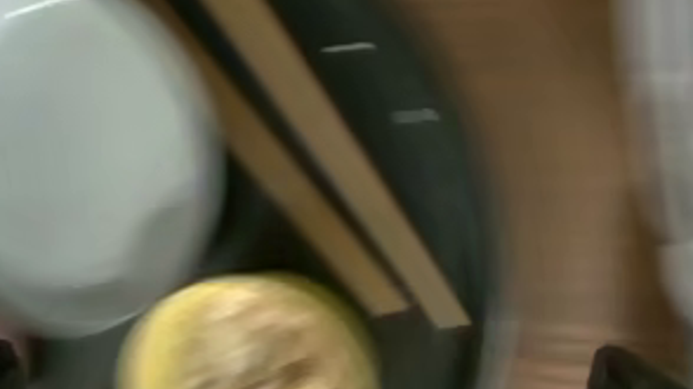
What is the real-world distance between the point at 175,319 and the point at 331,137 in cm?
11.4

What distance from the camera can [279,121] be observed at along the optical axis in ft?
1.202

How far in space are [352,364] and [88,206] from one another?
166 mm

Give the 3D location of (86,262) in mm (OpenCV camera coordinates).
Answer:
(-144, 37, 419)

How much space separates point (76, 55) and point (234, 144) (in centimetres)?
9.8

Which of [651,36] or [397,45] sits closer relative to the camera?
[651,36]

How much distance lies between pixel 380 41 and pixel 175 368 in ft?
0.627

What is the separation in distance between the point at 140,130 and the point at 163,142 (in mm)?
15

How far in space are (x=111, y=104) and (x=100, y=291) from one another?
0.102 meters

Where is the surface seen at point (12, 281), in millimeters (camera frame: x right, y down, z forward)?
(-187, 48, 426)

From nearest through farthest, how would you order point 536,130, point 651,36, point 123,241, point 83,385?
point 651,36 → point 536,130 → point 123,241 → point 83,385

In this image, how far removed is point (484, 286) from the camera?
1.166 ft

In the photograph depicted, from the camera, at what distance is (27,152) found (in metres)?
0.415

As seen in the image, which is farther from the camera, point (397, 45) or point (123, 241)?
point (123, 241)

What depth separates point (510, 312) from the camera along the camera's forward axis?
363 mm

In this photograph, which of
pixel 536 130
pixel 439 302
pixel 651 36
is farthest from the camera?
pixel 439 302

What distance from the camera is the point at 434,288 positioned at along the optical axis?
364 mm

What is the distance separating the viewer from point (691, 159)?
320 millimetres

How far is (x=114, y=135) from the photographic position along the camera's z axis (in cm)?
39.6

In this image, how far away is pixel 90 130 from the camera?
400 mm

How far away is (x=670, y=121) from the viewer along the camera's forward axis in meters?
0.319

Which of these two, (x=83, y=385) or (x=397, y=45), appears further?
(x=83, y=385)

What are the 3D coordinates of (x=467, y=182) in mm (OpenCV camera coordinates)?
(53, -6, 348)
